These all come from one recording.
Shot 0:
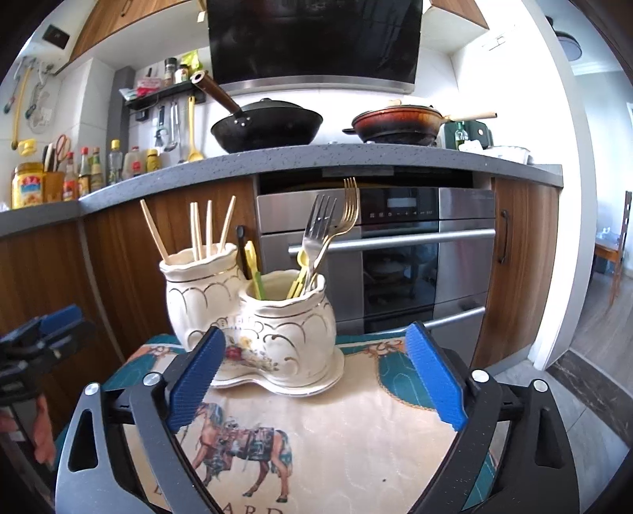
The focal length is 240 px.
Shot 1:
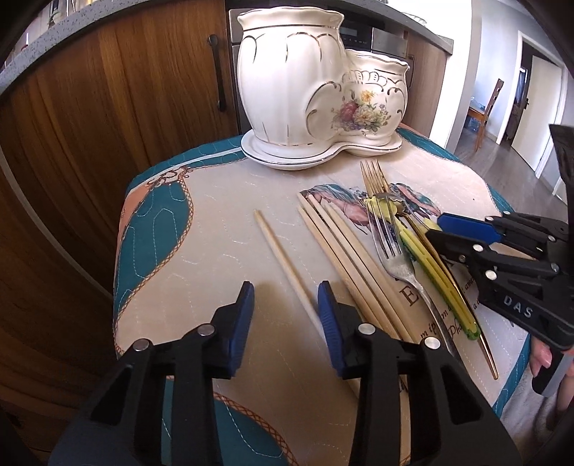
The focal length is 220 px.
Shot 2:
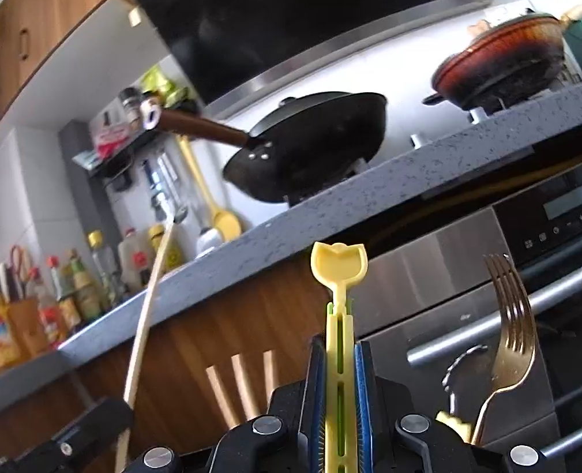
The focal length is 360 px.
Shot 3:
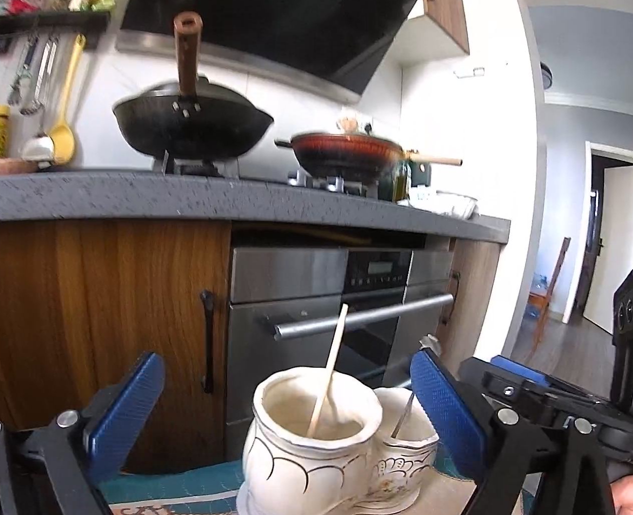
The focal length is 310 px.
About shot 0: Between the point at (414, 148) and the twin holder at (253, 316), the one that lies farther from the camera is the point at (414, 148).
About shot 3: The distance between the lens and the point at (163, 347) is 13.6 in.
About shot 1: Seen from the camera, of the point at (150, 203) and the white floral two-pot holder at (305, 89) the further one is the point at (150, 203).
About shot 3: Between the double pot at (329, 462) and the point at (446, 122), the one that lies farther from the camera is the point at (446, 122).
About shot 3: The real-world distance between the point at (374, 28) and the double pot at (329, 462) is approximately 47.7 in.
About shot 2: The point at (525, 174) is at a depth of 16.0 in.
